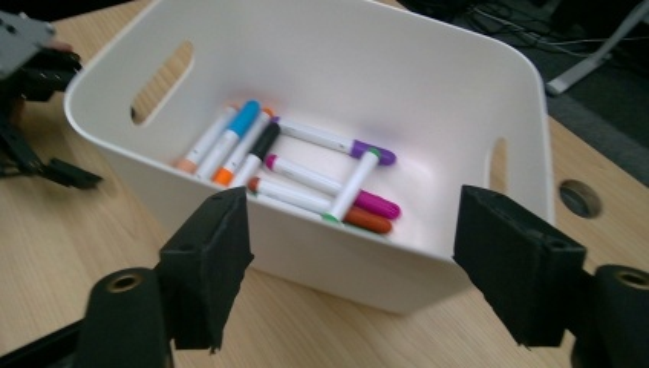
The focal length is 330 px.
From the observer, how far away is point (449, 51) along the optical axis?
0.254 metres

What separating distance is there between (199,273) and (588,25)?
2332 millimetres

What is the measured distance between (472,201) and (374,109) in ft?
0.809

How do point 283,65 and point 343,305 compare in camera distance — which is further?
point 283,65

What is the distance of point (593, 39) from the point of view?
1721 millimetres

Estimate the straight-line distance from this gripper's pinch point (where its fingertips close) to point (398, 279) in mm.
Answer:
97

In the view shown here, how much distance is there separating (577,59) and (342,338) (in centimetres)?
205.0

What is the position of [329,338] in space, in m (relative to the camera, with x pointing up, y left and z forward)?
(-0.122, -0.005, 0.262)

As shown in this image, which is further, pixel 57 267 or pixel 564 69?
pixel 564 69

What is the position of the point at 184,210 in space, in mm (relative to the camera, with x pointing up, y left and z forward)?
(-16, 83, 199)

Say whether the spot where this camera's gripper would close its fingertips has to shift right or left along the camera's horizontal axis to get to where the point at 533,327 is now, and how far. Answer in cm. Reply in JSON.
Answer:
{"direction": "right", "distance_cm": 3.6}

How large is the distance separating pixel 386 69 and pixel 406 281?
0.182 meters

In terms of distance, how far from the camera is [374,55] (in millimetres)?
279

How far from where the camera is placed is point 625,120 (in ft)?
4.857

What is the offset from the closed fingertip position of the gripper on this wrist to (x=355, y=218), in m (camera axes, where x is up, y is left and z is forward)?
(-0.025, -0.020, 0.189)

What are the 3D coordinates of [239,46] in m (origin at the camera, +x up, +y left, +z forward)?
(0.124, 0.076, 0.301)

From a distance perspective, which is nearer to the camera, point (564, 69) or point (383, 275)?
point (383, 275)

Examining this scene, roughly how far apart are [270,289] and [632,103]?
6.609 ft

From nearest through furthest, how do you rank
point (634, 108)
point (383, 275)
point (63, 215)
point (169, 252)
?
point (169, 252), point (383, 275), point (63, 215), point (634, 108)

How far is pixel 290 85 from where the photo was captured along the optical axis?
0.332 meters

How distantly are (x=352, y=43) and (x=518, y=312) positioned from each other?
0.249 metres

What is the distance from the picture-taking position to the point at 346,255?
0.178 m

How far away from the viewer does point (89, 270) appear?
0.265 m

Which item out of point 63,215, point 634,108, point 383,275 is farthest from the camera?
point 634,108

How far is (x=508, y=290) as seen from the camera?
0.253 ft

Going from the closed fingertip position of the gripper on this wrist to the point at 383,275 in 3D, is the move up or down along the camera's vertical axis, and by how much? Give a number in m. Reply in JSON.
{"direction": "down", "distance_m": 0.045}

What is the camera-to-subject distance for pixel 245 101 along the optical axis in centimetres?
35.1
